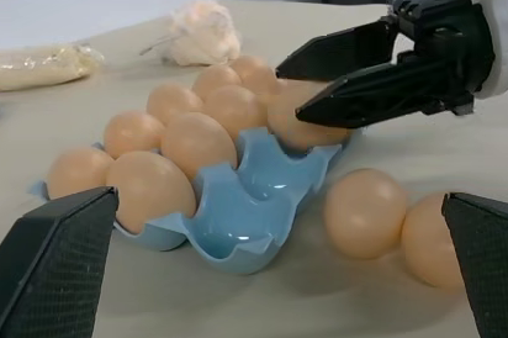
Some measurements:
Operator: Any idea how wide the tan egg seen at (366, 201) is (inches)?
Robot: That'd be about 1.4 in.
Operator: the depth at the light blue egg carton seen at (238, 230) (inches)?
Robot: About 9.0 in.
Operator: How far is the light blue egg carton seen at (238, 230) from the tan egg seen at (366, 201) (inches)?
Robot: About 2.4 in, straight-line.
